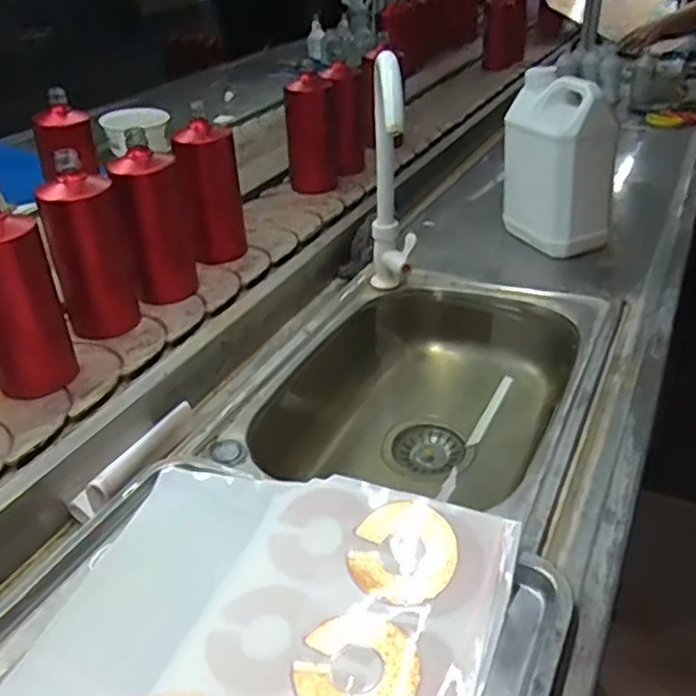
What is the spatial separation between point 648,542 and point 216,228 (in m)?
0.86

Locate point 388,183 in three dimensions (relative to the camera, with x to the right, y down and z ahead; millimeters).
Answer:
(51, -209, 899)

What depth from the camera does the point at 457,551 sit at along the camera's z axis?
0.53 m

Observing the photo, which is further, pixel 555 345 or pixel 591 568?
pixel 555 345

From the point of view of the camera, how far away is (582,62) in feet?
6.21

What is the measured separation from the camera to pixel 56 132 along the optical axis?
1.08 meters

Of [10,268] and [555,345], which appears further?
[555,345]

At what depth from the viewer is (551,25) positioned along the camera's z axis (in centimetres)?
252.1

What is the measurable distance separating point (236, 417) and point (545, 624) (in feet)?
1.21

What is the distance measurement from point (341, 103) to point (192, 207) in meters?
0.47

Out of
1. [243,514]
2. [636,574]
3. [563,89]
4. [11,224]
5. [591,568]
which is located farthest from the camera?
[636,574]

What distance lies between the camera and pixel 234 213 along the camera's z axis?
1004 mm

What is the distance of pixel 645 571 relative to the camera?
1168 millimetres

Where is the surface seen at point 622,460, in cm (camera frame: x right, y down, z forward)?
(24.6, 10.1, 63.2)

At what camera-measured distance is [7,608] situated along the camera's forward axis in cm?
53.5

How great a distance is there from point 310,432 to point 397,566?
56.75 inches

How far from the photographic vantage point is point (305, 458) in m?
1.96

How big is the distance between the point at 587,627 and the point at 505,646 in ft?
0.19

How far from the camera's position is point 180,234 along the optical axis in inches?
36.97

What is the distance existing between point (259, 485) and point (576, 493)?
0.27 meters

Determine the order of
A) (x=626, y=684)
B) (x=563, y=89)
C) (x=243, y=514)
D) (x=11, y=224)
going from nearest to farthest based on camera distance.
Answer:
(x=243, y=514) → (x=11, y=224) → (x=563, y=89) → (x=626, y=684)

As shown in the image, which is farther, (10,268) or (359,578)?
(10,268)

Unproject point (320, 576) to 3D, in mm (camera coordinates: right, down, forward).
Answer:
(-21, 175, 541)
